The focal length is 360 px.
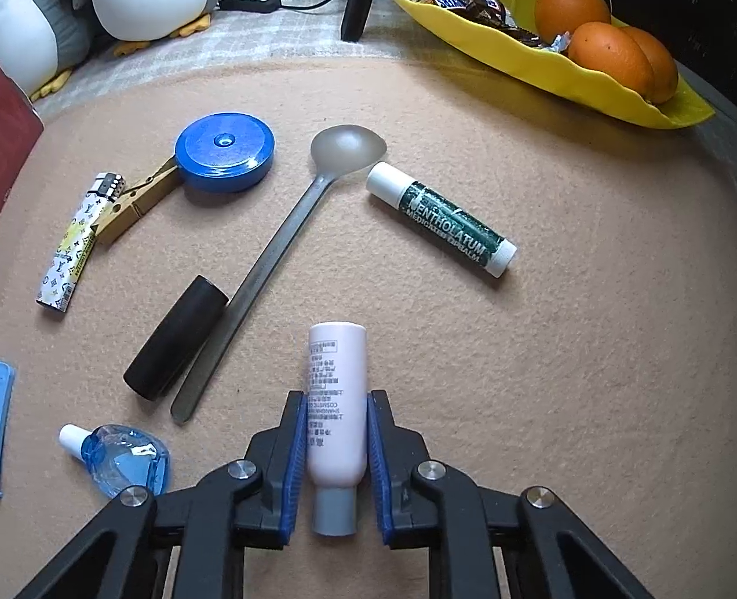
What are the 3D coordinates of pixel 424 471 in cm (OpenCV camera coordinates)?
(1.4, 4.1, 7.8)

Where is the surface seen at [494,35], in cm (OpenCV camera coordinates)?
(7.3, -14.4, 14.8)

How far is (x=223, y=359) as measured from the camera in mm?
130

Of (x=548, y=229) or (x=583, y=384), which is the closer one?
(x=583, y=384)

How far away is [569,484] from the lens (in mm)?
117

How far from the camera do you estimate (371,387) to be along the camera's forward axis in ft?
0.425

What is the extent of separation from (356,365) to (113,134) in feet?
0.732

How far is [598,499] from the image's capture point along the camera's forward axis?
114 millimetres

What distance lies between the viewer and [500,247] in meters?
0.136

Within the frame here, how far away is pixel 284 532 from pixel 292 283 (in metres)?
0.099

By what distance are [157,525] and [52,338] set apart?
0.136 m

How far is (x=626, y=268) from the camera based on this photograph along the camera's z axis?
156 mm

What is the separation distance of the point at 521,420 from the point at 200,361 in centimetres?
12.8

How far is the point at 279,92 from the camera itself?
0.621 ft

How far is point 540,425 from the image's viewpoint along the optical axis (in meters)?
0.126

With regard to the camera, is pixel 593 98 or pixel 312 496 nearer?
pixel 312 496

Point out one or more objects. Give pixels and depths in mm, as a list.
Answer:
- pink plastic bottle [335, 393]: 110 mm
- wooden clothespin [135, 205]: 146 mm
- green lip balm tube [442, 219]: 142 mm
- patterned lighter [77, 249]: 135 mm
- tan felt-like tabletop [594, 370]: 135 mm
- blue round tape measure [224, 153]: 148 mm

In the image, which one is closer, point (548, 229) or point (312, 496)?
point (312, 496)
